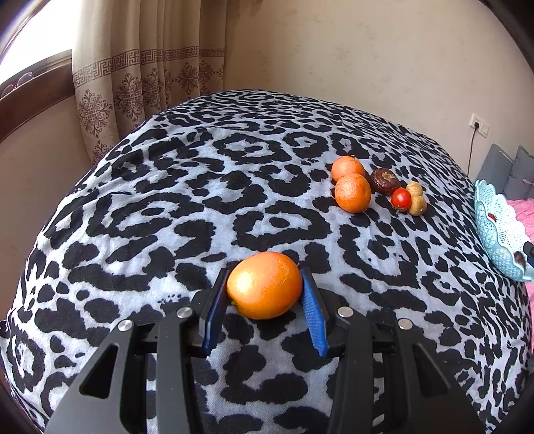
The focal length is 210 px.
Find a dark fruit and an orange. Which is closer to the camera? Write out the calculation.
Dark fruit: at (384, 181), depth ≈ 21.6 cm
Orange: at (264, 285), depth ≈ 9.7 cm
Depths: 9.7 < 21.6
Closer: orange
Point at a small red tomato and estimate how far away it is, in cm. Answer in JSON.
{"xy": [401, 198], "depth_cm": 19.9}
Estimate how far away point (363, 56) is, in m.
0.673
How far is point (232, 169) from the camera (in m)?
0.224
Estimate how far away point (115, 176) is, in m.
0.193
